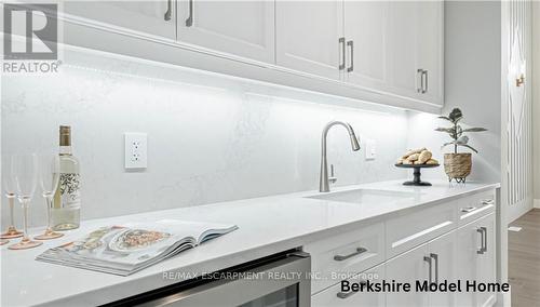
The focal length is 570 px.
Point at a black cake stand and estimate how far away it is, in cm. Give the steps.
Location: (417, 174)
Endpoints: (395, 165), (436, 167)
Span in pixels = sqrt((436 - 395)**2 + (167 - 165)**2) = 41 px
Real span ~ 21.1 cm
Depth = focal length * real span / span in pixels = 570 * 21.1 / 41 = 293.3 cm
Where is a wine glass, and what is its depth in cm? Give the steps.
Location: (25, 192)
Endpoints: (25, 155), (25, 249)
Span in pixels = 249 - 155 = 94 px
Real span ~ 24.9 cm
Depth = focal length * real span / span in pixels = 570 * 24.9 / 94 = 151.0 cm
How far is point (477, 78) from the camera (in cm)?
312.4
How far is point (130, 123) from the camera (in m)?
1.860
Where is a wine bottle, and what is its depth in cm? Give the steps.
Location: (67, 186)
Endpoints: (66, 229), (68, 125)
Span in pixels = sqrt((68 - 66)**2 + (229 - 125)**2) = 104 px
Real span ~ 29.5 cm
Depth = focal length * real span / span in pixels = 570 * 29.5 / 104 = 161.7 cm
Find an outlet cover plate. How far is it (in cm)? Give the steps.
Location: (135, 150)
Endpoints: (135, 132), (135, 168)
Span in pixels = 168 - 132 = 36 px
Real span ~ 11.6 cm
Depth = focal length * real span / span in pixels = 570 * 11.6 / 36 = 183.7 cm
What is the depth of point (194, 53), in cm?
171.2
